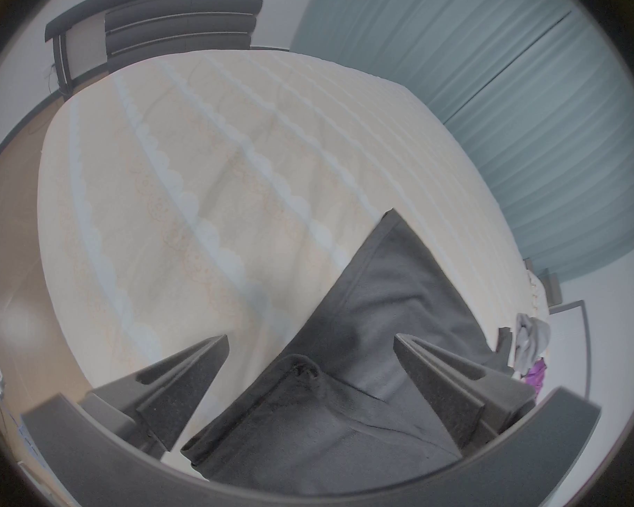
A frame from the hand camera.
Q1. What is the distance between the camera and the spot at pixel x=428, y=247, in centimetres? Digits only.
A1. 22.7

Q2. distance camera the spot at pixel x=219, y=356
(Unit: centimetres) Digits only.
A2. 8.3

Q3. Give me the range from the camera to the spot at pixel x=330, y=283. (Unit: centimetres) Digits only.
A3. 14.8

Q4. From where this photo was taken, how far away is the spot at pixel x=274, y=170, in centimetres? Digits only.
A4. 15.8

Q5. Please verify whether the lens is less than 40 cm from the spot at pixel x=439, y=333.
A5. Yes

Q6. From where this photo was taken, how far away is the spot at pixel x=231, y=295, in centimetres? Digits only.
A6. 11.3

